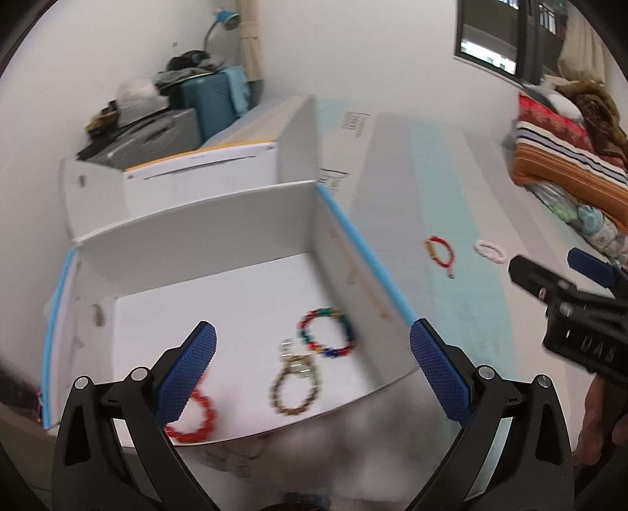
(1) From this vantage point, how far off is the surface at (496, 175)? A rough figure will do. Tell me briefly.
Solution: The surface at (496, 175) sits about 71 cm away.
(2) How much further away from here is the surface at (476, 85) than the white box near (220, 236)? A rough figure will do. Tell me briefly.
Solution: Close to 47 cm.
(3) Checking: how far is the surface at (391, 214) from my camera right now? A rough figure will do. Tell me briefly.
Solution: Around 46 cm.
